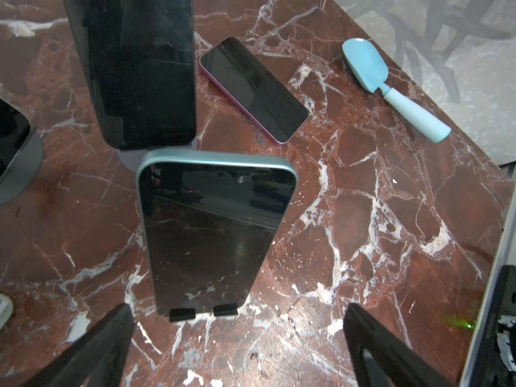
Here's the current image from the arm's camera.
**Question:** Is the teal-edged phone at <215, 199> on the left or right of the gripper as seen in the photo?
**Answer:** I'm going with left.

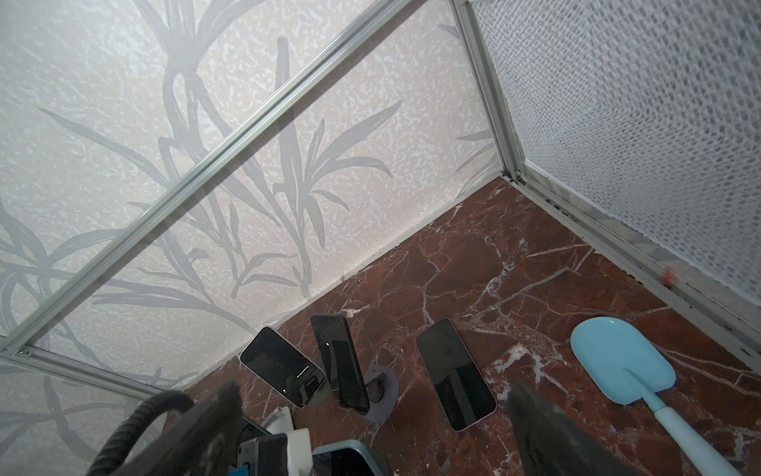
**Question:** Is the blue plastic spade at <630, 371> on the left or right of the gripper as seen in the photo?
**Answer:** I'm going with right.

